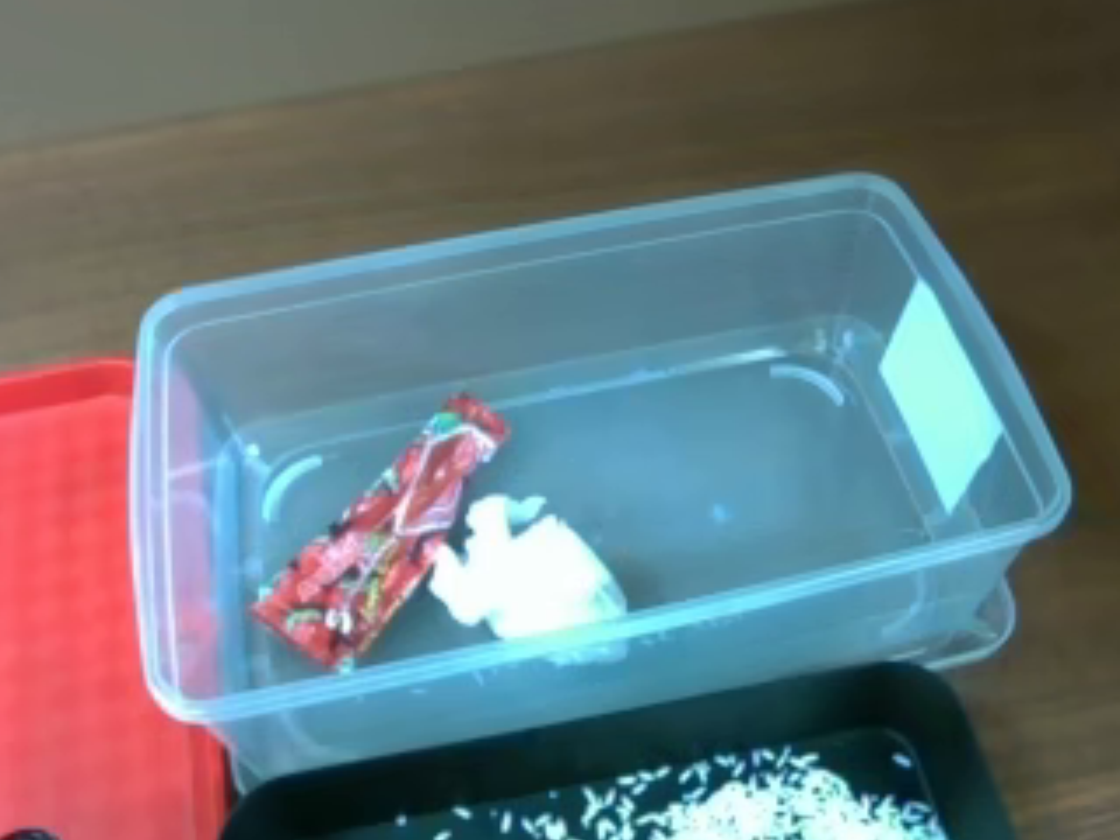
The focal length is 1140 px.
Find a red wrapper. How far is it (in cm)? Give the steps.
Pixel: (344, 582)
Edges: (295, 642), (491, 413)
Span in the image = √((491 - 295)² + (642 - 413)²) = 301 px
Real span ≈ 12.9 cm
Depth = focal length × real span / span in the image = 1140 × 12.9 / 301 = 48.9 cm
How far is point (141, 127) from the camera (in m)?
0.654
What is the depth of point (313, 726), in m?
0.373
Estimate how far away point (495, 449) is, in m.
0.503
